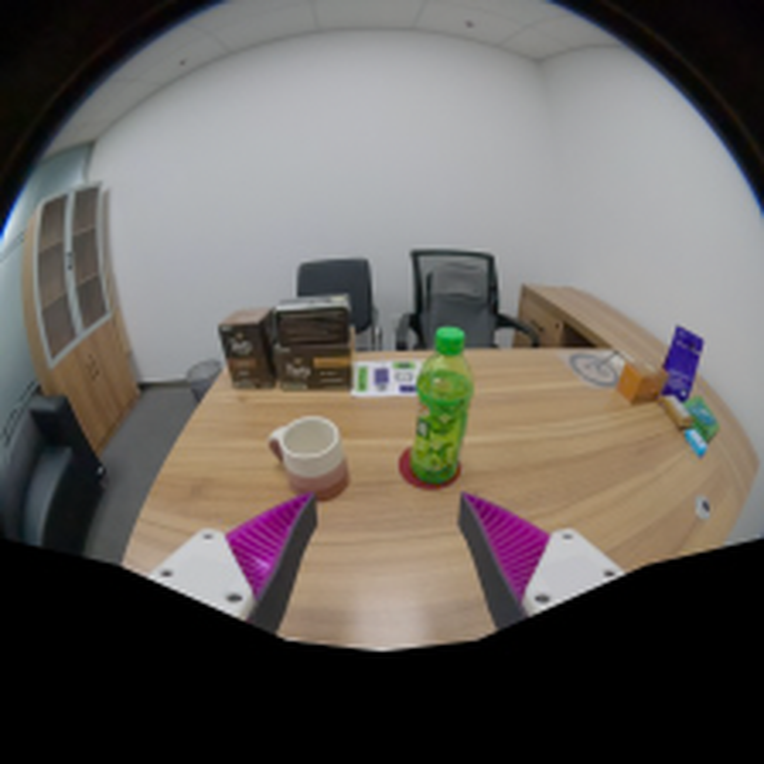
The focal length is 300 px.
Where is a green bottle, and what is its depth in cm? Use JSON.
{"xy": [441, 404], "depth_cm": 30.9}
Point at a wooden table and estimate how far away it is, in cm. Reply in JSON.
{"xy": [393, 547], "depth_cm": 30.2}
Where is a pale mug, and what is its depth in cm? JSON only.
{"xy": [308, 445], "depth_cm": 39.3}
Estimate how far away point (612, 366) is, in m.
0.64
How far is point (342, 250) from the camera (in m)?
1.60
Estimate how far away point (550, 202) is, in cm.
144.1
